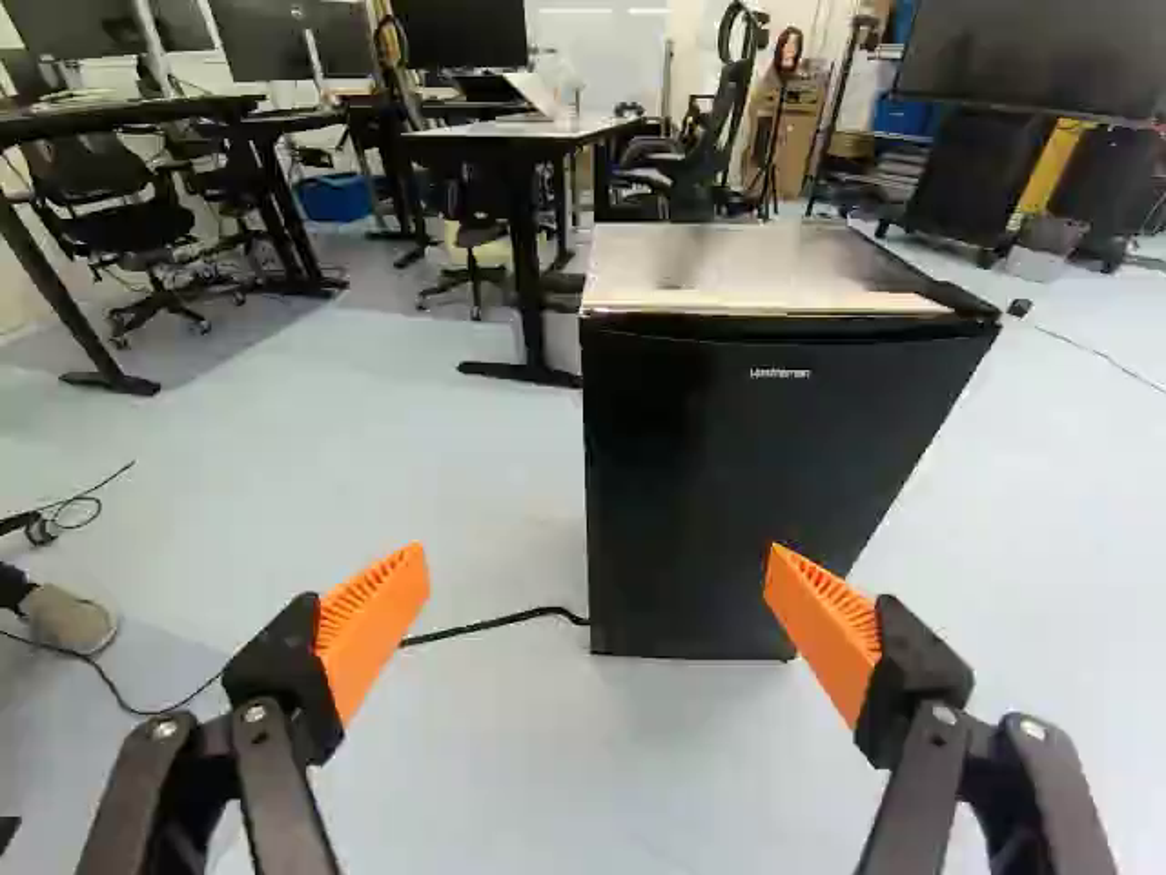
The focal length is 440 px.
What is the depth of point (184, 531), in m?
1.17
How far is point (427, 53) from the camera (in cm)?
179.1
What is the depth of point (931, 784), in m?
0.09
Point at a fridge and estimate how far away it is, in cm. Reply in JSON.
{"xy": [775, 369], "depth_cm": 50.5}
